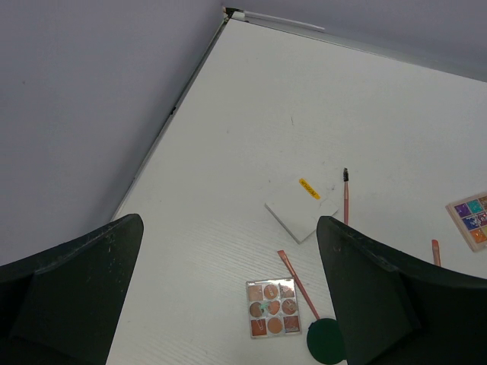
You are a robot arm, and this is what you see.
Q: To get the green disc @ (326, 341) onto the white card @ (302, 207), is the required image direction down or up? Format: JSON
A: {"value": "up"}
Q: which way from the jaws is the white card @ (302, 207) in the image, right or left? Format: JSON
A: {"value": "right"}
Q: As seen in the frame, should the orange palette @ (272, 307) be carried up or down to reach the white card @ (302, 207)? Format: JSON
A: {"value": "up"}
Q: Hey, is the green disc @ (326, 341) off to the right of your fingertips? Format: JSON
A: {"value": true}
